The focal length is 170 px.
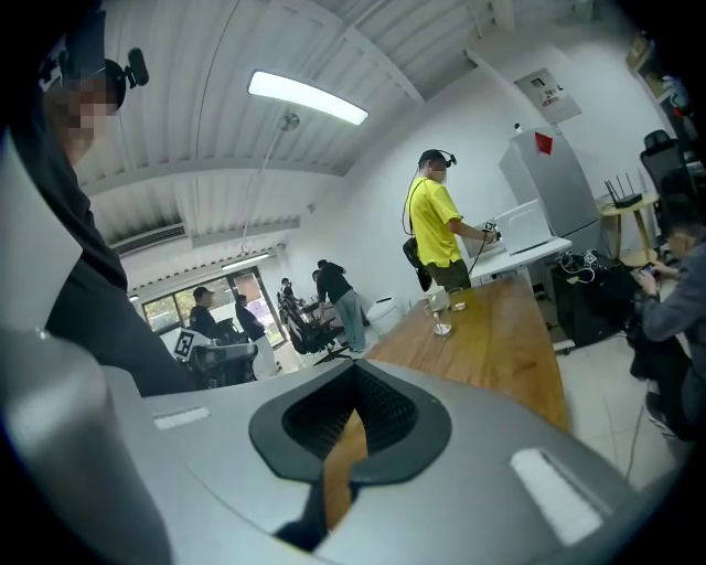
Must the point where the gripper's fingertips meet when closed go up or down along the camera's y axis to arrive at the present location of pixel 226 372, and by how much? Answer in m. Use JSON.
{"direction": "down", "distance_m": 0.130}

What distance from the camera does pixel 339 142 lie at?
2.084 m

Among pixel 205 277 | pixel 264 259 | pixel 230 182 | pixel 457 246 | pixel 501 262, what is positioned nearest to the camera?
pixel 501 262

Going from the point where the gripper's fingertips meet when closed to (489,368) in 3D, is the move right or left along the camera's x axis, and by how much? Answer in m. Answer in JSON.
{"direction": "right", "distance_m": 0.301}

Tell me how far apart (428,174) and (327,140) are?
69.27 inches

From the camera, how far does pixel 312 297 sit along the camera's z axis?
451.9cm

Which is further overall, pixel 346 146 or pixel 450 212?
pixel 346 146

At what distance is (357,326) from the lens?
2306mm

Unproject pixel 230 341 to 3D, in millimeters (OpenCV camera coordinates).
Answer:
(-940, 475, 1031)

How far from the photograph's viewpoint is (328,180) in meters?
2.933

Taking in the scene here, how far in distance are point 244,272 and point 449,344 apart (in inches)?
219.31

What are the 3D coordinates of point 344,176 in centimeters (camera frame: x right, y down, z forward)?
(-19.5, -180.6, 268.3)

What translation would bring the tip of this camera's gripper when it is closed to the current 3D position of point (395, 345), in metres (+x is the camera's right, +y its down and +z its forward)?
(0.159, 0.208, 0.498)

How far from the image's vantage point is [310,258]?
4.100 metres

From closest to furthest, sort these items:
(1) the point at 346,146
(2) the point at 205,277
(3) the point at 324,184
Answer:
(1) the point at 346,146 < (3) the point at 324,184 < (2) the point at 205,277

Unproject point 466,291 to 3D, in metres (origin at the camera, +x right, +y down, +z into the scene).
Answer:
(0.572, 0.072, 0.774)

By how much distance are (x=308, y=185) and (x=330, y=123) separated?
134.3 centimetres

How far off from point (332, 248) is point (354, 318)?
5.593 ft

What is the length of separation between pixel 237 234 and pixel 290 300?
215.2cm

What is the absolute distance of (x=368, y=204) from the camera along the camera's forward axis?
8.349ft

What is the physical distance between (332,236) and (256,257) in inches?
85.65

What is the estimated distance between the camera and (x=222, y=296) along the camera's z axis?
403.5 centimetres

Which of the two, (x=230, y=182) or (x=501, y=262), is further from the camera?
(x=230, y=182)

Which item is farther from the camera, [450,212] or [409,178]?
[409,178]

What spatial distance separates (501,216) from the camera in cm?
78.5

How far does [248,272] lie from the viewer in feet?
15.300

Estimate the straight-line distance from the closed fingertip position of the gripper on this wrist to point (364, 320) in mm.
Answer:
3277
